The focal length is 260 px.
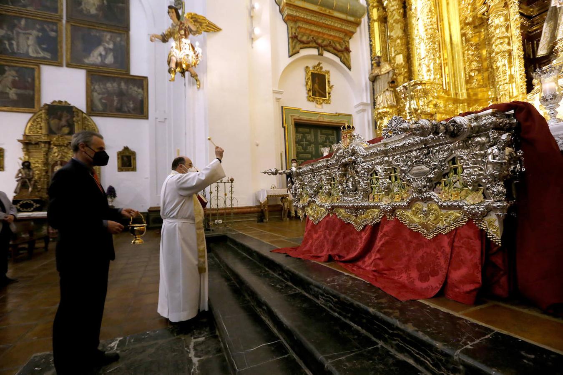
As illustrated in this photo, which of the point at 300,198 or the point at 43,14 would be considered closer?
the point at 300,198

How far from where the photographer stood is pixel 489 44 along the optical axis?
5203mm

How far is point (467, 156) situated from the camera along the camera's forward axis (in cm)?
141

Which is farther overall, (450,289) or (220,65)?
(220,65)

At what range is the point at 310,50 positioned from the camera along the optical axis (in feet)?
26.4

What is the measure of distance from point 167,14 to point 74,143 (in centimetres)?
1014

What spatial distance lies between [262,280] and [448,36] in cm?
684

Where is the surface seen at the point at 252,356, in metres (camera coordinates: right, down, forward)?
(-0.17, 0.96, 1.44)

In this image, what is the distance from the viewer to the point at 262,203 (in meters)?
6.45

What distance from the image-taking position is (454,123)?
4.65ft

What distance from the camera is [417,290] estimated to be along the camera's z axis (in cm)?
157

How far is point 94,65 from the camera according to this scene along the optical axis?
30.4 ft

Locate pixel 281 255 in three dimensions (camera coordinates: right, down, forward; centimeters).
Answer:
(0, 74, 278)

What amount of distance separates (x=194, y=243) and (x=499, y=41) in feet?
21.0

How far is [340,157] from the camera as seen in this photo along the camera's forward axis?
8.43ft

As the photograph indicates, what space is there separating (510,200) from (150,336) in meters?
2.51

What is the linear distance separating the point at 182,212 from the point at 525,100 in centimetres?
573

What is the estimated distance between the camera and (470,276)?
138cm

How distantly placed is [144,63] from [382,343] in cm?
1174

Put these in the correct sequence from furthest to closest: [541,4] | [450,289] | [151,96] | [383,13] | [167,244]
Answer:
[151,96] > [383,13] > [541,4] > [167,244] > [450,289]

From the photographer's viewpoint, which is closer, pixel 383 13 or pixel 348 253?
pixel 348 253

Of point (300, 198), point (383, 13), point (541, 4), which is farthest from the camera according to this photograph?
point (383, 13)

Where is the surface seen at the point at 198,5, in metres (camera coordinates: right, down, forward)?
(-2.19, -4.80, 6.72)
